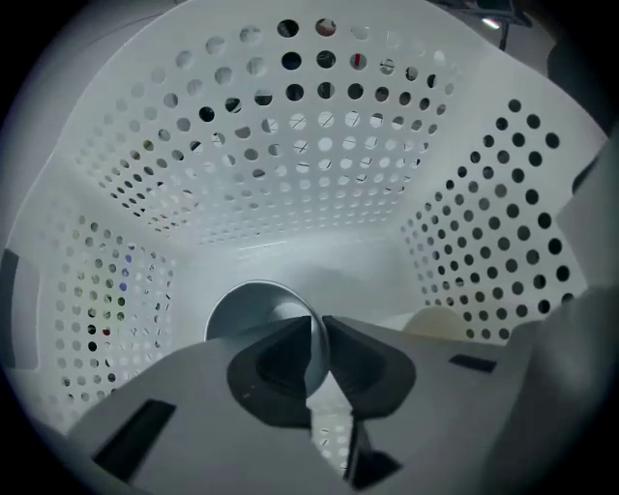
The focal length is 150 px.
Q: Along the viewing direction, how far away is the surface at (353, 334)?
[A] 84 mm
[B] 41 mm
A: A
